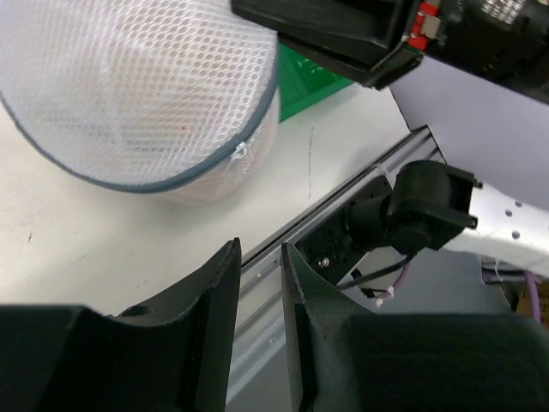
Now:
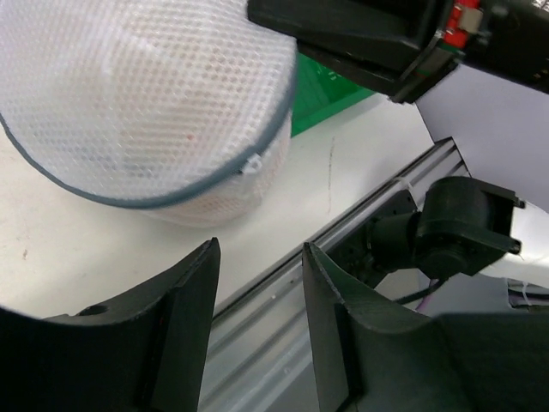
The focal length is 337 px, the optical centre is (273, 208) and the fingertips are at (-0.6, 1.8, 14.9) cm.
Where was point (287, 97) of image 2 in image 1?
[270, 89]
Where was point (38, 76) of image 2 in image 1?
[41, 76]
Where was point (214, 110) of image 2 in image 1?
[204, 103]
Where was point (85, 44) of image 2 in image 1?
[82, 44]
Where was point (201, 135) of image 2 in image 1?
[193, 126]
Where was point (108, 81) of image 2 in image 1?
[107, 80]
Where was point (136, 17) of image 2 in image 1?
[128, 17]
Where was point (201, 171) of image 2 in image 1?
[194, 158]
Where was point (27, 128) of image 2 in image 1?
[34, 122]
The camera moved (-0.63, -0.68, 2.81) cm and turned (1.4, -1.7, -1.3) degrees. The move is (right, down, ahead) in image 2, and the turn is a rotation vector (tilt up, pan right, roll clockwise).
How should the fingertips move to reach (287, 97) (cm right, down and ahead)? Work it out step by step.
Same point in image 1: (270, 89)
Lens distortion: too large to triangulate
Depth by eye ≈ 15.2 cm
Right of the camera = (x − centre x) × depth ÷ focal length = (287 − 273) × 15.2 ÷ 337 = 0.6 cm
Down from the camera = (y − centre y) × depth ÷ focal length = (97 − 208) × 15.2 ÷ 337 = -5.0 cm
Offset = (right, down, depth) − fingertips = (0.6, -5.0, 15.2) − (-0.6, 1.8, 14.9) = (1.2, -6.8, 0.3) cm
If I closed now, would that point be between the fingertips? no
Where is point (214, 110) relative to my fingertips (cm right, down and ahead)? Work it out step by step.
Same point in image 1: (204, 103)
Lens distortion: small
Without the rotation = (204, 103) rotated by (-1.4, 1.7, 1.3) degrees = (217, 111)
Parallax in x = 217 − 214 = 3 px, too small to triangulate
Depth by eye ≈ 14.7 cm
Right of the camera = (x − centre x) × depth ÷ focal length = (214 − 273) × 14.7 ÷ 337 = -2.6 cm
Down from the camera = (y − centre y) × depth ÷ focal length = (110 − 208) × 14.7 ÷ 337 = -4.3 cm
Offset = (right, down, depth) − fingertips = (-2.6, -4.3, 14.7) − (-0.6, 1.8, 14.9) = (-2.0, -6.1, -0.2) cm
If I closed now, would that point be between the fingertips? no
